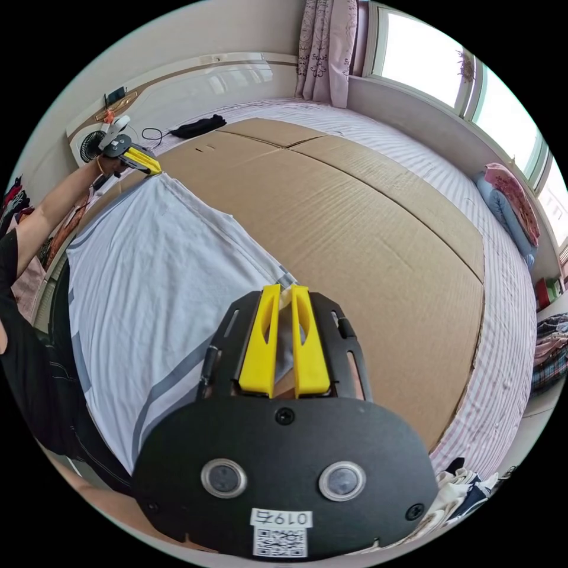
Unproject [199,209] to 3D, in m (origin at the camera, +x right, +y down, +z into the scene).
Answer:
(-0.239, -0.232, 0.409)

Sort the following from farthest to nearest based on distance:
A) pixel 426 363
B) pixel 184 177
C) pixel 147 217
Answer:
pixel 184 177, pixel 147 217, pixel 426 363

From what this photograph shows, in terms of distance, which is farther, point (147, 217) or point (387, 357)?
point (147, 217)

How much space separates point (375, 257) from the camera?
0.36 meters

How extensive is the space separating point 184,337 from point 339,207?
50.2cm

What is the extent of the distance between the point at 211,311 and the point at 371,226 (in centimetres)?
45.0

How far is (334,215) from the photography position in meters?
0.42

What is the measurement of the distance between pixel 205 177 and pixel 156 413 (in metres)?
0.75

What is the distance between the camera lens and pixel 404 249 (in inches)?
14.70

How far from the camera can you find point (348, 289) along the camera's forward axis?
327 millimetres

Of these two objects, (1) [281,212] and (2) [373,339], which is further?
(1) [281,212]

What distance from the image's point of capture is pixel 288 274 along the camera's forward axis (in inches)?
13.11

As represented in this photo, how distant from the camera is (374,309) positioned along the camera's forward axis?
1.012 feet

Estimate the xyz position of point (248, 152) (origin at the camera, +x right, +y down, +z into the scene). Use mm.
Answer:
(-168, -658, 622)

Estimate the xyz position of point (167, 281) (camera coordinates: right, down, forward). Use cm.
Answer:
(-25.5, -2.1, 31.6)

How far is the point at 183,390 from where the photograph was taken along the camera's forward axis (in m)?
0.22

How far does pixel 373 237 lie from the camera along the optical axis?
1.274ft

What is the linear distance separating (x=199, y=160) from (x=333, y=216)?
744mm

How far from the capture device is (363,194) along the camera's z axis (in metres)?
0.47

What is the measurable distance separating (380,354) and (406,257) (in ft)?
0.88

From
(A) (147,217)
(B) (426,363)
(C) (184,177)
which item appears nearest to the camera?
(B) (426,363)

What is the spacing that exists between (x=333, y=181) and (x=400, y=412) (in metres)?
0.68

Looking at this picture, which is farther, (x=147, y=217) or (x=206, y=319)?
(x=147, y=217)
